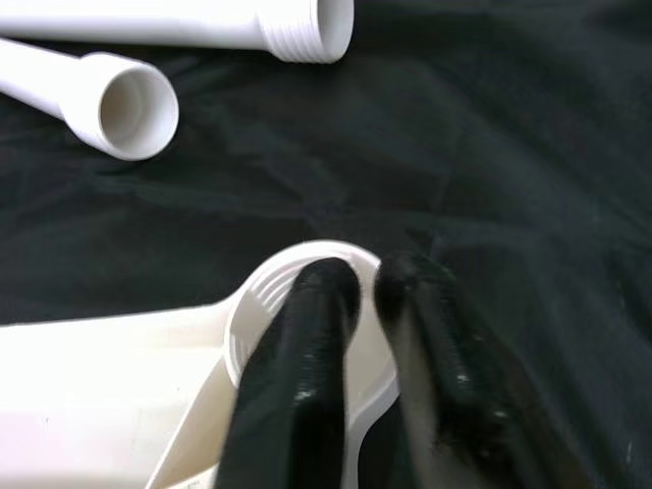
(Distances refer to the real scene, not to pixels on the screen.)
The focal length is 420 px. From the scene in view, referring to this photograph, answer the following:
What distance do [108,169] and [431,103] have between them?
7.33 inches

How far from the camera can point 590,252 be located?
0.521ft

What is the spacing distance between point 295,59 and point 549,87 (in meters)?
0.129

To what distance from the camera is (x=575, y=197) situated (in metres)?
0.171

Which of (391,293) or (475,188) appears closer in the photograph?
(391,293)

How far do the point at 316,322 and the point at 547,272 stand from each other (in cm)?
12.5

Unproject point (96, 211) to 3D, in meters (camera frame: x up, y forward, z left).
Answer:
(0.018, 0.227, 0.127)

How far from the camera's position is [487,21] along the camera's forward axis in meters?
0.223

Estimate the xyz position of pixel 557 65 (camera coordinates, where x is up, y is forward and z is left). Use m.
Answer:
(0.089, 0.204, -0.114)

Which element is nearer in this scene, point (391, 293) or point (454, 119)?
point (391, 293)

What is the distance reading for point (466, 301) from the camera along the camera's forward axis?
0.241 ft

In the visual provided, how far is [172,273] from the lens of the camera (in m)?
0.198

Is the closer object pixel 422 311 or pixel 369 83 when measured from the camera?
pixel 422 311

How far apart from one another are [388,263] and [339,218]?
0.329ft

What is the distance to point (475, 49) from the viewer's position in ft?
0.716

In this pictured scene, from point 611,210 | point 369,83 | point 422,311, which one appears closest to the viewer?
point 422,311

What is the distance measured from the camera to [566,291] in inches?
6.05

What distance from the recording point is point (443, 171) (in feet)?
0.637

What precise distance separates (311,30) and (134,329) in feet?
0.512

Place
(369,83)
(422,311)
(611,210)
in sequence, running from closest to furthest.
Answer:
1. (422,311)
2. (611,210)
3. (369,83)

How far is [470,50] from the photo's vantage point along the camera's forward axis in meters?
0.219

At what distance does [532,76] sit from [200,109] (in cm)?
18.2

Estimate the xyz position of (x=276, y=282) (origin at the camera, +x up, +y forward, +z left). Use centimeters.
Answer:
(-1.1, 12.4, 1.6)
